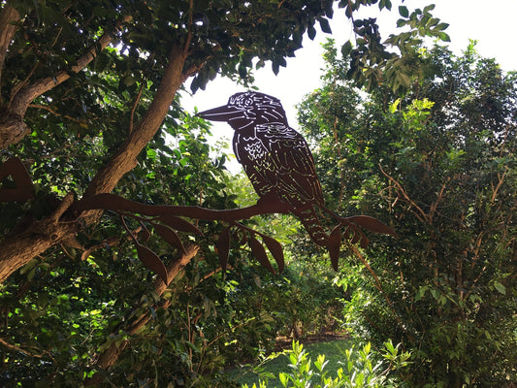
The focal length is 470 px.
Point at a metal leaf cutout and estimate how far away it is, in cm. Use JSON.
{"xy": [371, 224], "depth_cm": 104.4}
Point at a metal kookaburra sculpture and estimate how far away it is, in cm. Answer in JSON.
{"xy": [274, 157], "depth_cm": 108.9}
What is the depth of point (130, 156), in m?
1.336
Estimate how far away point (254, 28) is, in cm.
160.7
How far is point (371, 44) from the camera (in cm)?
162.4
